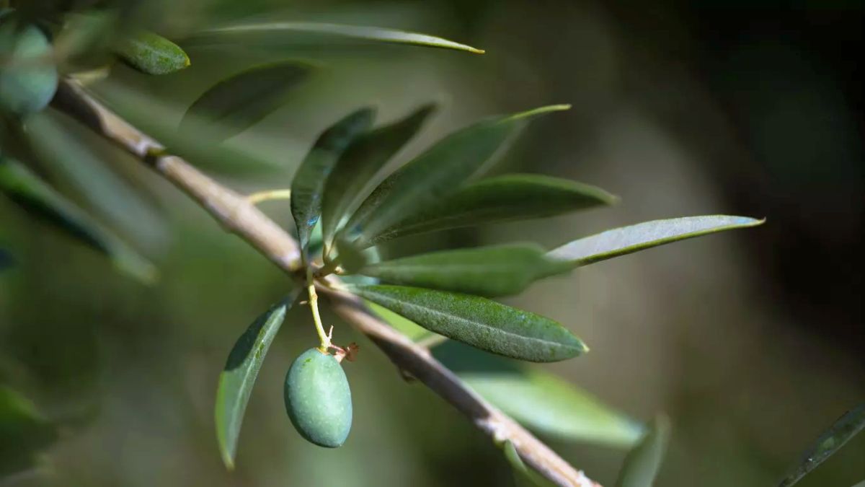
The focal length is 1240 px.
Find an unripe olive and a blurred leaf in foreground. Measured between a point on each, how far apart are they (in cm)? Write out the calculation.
Unripe olive: at (318, 399), depth ≈ 24.2 cm
Blurred leaf in foreground: at (501, 203), depth ≈ 23.3 cm
Difference in the image plane ≈ 5.2 cm
Depth difference = 24.2 − 23.3 = 0.9 cm
Total distance = √(difference in the image plane² + depth difference²) = √(5.2² + 0.9²) = 5.3 cm
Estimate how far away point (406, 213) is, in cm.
24.6
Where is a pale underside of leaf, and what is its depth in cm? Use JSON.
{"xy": [344, 32], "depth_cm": 27.1}
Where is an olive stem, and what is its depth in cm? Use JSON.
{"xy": [315, 313], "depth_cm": 25.4}
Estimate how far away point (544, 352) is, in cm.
24.5
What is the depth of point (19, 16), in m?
0.27
